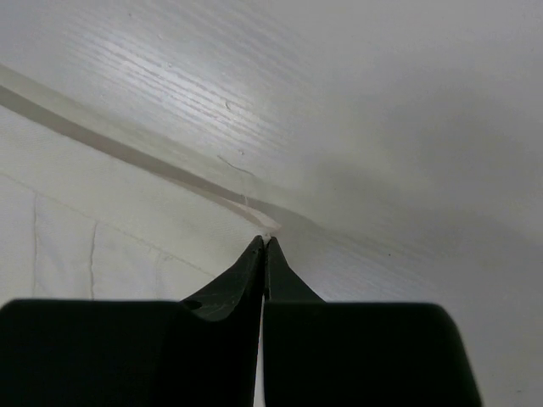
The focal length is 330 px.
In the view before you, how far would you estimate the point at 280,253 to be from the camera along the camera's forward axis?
0.393 ft

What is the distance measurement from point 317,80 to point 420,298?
125 millimetres

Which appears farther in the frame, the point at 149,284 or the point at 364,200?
the point at 149,284

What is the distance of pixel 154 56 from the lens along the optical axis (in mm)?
162

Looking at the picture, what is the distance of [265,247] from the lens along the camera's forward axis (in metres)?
0.132

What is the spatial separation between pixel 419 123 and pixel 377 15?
52 mm

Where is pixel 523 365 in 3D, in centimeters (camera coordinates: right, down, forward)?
(13.4, 9.0, 18.1)

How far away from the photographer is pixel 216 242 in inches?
7.09

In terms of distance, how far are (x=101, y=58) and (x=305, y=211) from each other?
5.05 inches

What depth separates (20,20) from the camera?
0.164 metres

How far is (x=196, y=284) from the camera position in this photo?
0.188 metres

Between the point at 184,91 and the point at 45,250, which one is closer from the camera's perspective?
the point at 184,91

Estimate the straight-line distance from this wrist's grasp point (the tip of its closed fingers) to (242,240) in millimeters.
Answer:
32

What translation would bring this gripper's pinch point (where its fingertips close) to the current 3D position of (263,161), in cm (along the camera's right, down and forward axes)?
(-0.2, -3.9, 2.0)

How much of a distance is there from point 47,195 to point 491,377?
270 millimetres

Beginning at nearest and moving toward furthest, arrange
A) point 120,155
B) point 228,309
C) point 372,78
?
point 228,309 → point 372,78 → point 120,155

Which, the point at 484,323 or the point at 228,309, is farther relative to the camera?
the point at 484,323

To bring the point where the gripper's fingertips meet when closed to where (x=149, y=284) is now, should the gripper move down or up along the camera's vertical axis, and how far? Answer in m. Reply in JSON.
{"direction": "down", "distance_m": 0.029}

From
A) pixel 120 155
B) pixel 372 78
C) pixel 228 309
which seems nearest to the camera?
pixel 228 309

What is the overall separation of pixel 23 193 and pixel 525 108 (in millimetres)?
263

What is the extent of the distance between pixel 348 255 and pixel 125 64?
149 mm

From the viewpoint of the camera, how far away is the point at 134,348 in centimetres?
3.1

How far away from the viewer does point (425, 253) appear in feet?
0.563

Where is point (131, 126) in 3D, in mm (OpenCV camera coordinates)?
(-77, -38, 171)

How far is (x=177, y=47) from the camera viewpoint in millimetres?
160

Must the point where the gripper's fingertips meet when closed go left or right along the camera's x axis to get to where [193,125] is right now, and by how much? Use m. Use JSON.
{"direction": "left", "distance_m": 0.037}

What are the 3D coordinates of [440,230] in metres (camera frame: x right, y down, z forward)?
(0.082, 0.015, 0.168)
